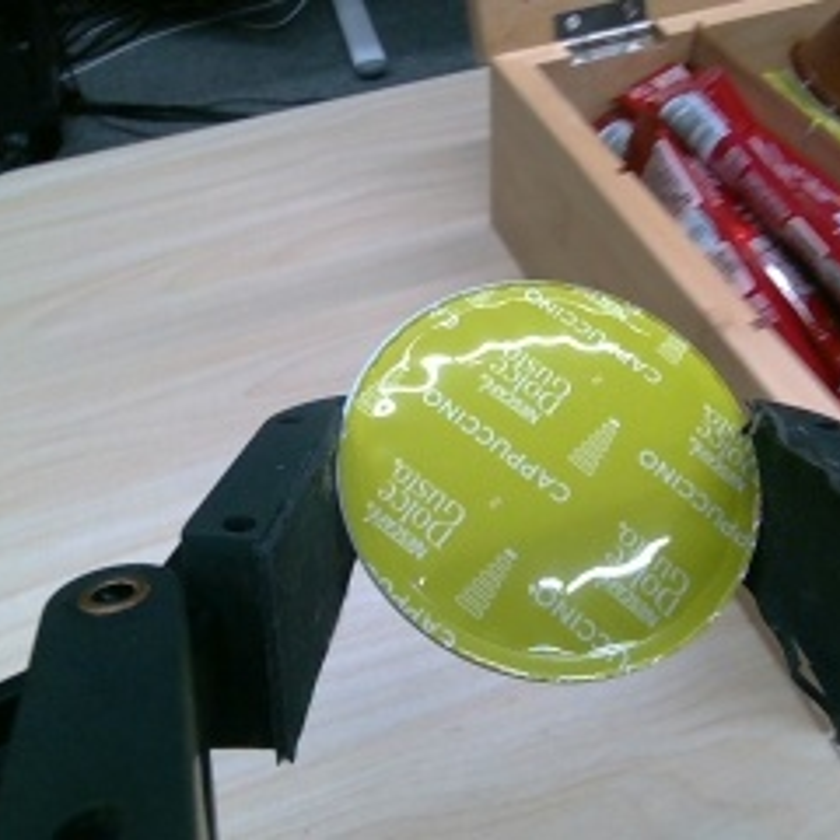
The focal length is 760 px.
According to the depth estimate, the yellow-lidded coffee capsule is 0.081 m from the camera.
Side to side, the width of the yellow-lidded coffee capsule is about 0.046 m.
